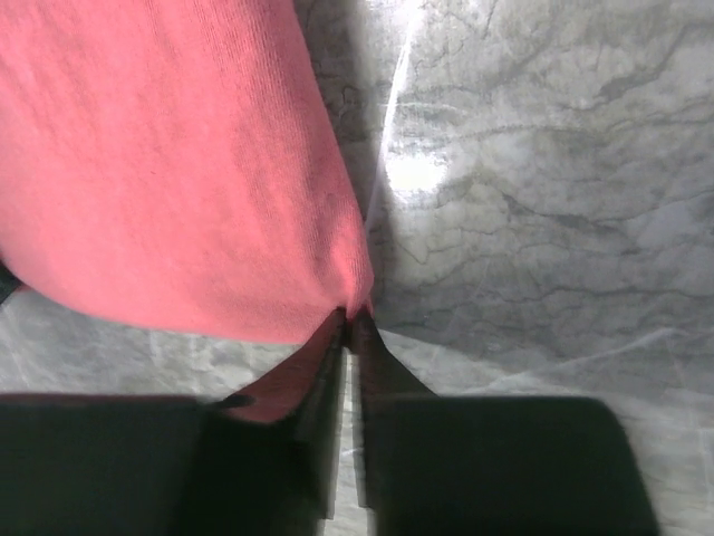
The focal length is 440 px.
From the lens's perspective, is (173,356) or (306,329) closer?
(306,329)

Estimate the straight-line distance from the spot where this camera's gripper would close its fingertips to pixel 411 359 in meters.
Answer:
0.03

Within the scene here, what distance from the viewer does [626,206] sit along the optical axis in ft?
0.32

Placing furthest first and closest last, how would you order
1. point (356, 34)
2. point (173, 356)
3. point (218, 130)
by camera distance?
1. point (173, 356)
2. point (218, 130)
3. point (356, 34)

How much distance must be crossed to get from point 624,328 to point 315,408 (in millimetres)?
87

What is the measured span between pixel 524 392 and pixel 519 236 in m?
0.06

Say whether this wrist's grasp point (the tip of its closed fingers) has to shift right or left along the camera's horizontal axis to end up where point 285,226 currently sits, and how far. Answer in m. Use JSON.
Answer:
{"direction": "left", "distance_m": 0.019}

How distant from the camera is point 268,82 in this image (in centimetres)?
11.2

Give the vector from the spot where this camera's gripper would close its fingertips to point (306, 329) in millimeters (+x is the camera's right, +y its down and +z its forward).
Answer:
(-16, 5, 12)

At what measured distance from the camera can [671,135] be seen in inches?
3.45

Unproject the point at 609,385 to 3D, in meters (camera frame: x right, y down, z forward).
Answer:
(0.069, 0.034, 0.123)

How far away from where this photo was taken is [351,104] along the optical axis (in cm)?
11.5

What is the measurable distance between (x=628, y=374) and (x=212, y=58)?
14.0 cm

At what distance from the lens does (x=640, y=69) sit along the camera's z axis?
8.5 centimetres

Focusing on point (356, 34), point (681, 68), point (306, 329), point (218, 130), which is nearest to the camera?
point (681, 68)

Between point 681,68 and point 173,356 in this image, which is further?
point 173,356

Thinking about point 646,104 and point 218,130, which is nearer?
point 646,104

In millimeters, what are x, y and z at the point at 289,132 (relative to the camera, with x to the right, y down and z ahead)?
(-21, -36, 118)

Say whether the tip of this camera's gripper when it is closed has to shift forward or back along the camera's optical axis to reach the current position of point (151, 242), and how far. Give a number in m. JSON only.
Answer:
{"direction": "forward", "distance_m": 0.020}

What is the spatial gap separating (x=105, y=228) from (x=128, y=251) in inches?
0.53

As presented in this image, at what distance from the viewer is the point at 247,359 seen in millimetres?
201

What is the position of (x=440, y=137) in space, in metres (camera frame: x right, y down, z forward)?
(0.019, -0.032, 0.109)

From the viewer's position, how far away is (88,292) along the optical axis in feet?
0.69

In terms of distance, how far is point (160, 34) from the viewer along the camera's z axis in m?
0.12

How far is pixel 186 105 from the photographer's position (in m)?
0.13

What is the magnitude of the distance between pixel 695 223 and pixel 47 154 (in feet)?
0.70
